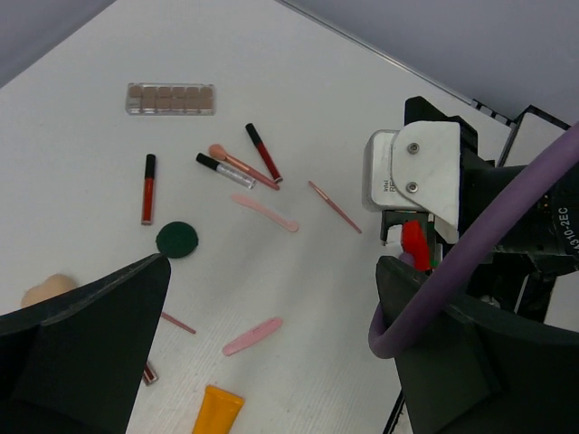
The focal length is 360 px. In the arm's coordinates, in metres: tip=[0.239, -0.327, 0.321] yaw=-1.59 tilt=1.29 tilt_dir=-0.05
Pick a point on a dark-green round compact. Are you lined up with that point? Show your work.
Dark-green round compact: pixel (176, 239)
Going straight down, the gripper lands at: (251, 334)
Gap right in the image: about -0.101 m
Gap up in the image: about 0.115 m
Image right, in the arm's axes = (cos(yaw), sin(yaw)) = (cos(-1.59), sin(-1.59)) = (-0.019, -1.000)
Image up, in the arm's axes = (-sin(yaw), cos(yaw)) = (1.000, -0.019)
Move = gap right * image right + gap up * image up = -0.101 * (-0.019, -1.000) + 0.115 * (1.000, -0.019) = (0.117, 0.099) m
Target = tip + move = (0.239, -0.327) + (0.117, 0.099) = (0.356, -0.228) m
Length of the move = sqrt(0.117^2 + 0.099^2) = 0.153 m
Lined up (within 0.02 m)? 0.153 >= 0.02, so no
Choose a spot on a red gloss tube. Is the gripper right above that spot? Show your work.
Red gloss tube: pixel (149, 189)
Going straight down, the gripper lands at: (251, 334)
Gap right in the image: about -0.146 m
Gap up in the image: about 0.183 m
Image right, in the arm's axes = (cos(yaw), sin(yaw)) = (cos(-1.59), sin(-1.59)) = (-0.019, -1.000)
Image up, in the arm's axes = (-sin(yaw), cos(yaw)) = (1.000, -0.019)
Move = gap right * image right + gap up * image up = -0.146 * (-0.019, -1.000) + 0.183 * (1.000, -0.019) = (0.186, 0.143) m
Target = tip + move = (0.239, -0.327) + (0.186, 0.143) = (0.425, -0.184) m
Length of the move = sqrt(0.186^2 + 0.143^2) = 0.235 m
Lined up (within 0.02 m)? 0.235 >= 0.02, so no
